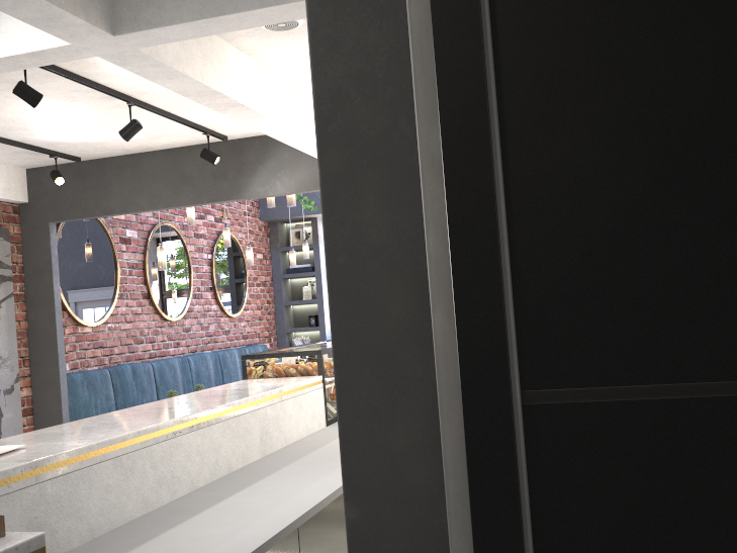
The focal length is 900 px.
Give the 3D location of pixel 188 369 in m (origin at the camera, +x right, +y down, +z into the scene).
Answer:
(-2.12, 1.10, 10.46)

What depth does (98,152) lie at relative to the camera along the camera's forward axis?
7400mm

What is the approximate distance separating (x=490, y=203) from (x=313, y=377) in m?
4.21

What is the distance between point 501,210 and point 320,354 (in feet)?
14.1

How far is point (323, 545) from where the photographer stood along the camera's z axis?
11.2ft

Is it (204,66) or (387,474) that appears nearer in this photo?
(387,474)

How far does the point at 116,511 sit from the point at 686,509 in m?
2.39

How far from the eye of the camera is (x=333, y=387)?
5431 mm

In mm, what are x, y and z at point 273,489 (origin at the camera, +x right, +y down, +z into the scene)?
(-366, 821, 3421)

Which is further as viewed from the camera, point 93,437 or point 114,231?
point 114,231

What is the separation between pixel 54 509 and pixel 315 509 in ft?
2.96

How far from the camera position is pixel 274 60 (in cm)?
521

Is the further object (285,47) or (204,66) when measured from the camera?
(285,47)

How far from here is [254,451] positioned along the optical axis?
13.6ft

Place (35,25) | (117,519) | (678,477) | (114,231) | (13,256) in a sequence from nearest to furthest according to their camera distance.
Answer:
(678,477) → (117,519) → (35,25) → (13,256) → (114,231)

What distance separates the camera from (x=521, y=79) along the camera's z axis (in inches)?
39.3

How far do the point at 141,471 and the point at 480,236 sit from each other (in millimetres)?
2446

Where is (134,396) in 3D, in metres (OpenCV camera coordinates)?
(-2.42, 1.25, 9.15)

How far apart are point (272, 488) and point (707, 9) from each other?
282cm

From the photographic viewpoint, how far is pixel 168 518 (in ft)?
9.98

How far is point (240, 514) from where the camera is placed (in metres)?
3.03

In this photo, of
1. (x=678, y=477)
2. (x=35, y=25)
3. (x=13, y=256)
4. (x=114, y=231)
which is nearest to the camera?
(x=678, y=477)

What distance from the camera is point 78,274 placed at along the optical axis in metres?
8.65
